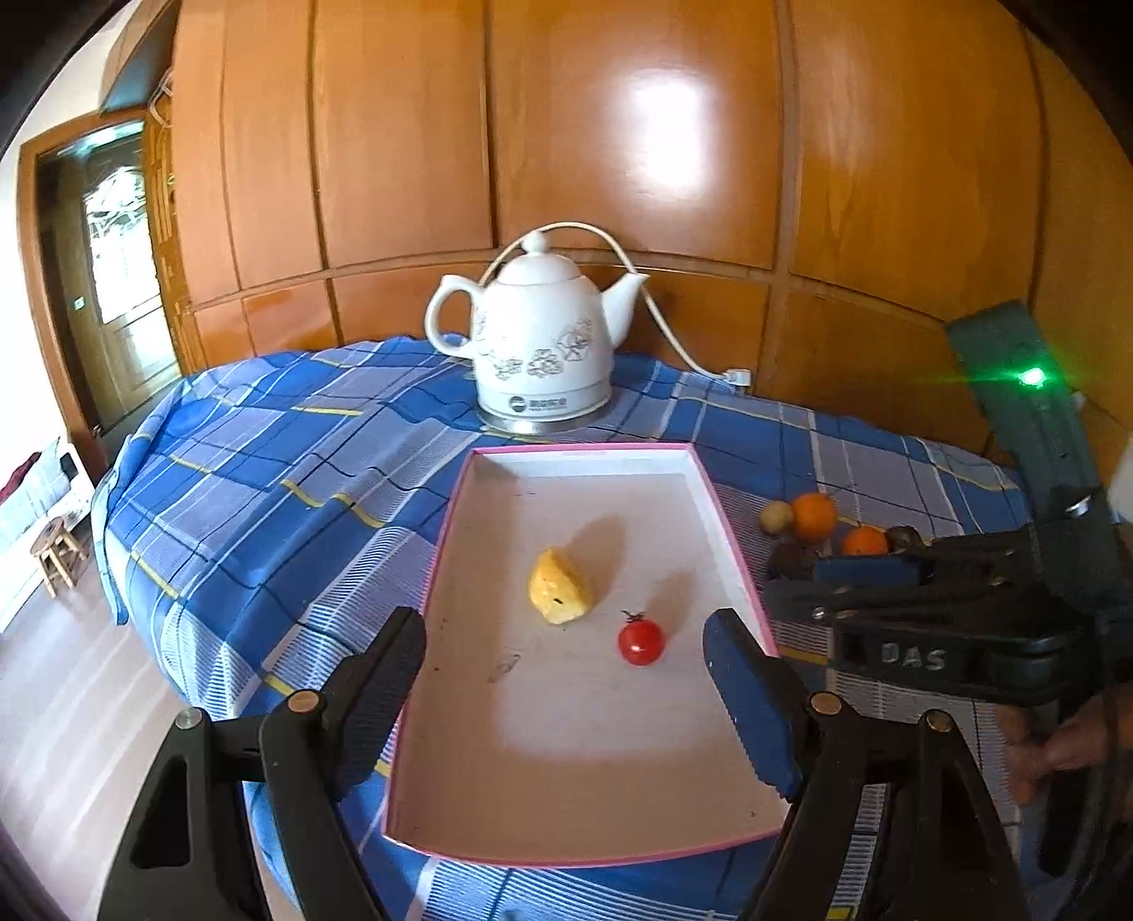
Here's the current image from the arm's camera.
Operator: x, y, z in inches of the white ceramic kettle relative to the camera (x right, y up, z backward)?
Robot: [-0.7, 5.6, -15.2]
